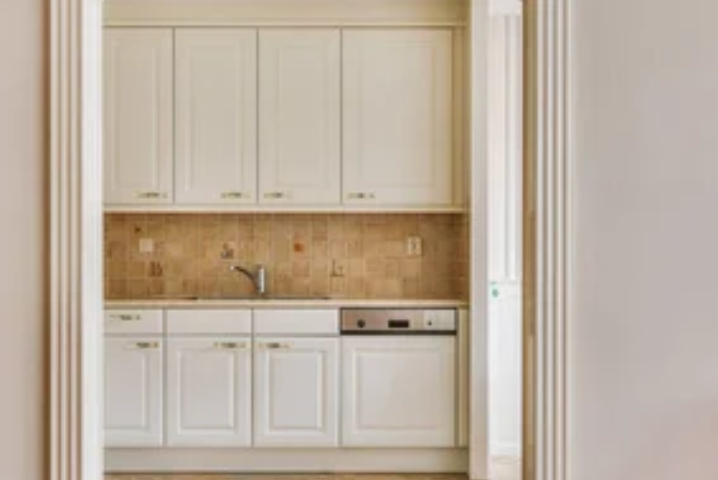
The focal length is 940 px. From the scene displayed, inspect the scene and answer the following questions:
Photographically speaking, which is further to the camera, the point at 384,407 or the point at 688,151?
the point at 384,407

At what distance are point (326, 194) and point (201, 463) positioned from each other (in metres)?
1.71

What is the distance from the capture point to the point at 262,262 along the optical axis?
590 centimetres

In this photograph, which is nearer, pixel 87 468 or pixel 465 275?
pixel 87 468

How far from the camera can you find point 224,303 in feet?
17.5

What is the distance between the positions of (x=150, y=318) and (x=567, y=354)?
3.00 meters

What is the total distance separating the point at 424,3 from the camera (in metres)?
5.56

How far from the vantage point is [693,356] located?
9.63ft

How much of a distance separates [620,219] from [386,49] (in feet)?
9.64

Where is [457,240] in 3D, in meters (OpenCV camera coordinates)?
(0.62, 0.00, 5.88)

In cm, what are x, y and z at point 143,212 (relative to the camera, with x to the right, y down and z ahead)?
(-131, -17, 568)

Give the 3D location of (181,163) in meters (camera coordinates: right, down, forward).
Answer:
(-1.06, -0.46, 5.61)

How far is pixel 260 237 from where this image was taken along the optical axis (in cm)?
590

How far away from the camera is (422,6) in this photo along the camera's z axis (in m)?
5.56

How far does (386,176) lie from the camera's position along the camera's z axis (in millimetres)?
5638

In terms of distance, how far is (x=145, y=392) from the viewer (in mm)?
5297

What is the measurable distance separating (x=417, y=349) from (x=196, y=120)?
1877 millimetres

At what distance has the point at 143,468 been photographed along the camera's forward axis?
211 inches

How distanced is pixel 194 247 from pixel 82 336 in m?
3.01

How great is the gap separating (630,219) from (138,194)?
3451 millimetres

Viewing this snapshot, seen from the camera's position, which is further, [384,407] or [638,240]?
[384,407]
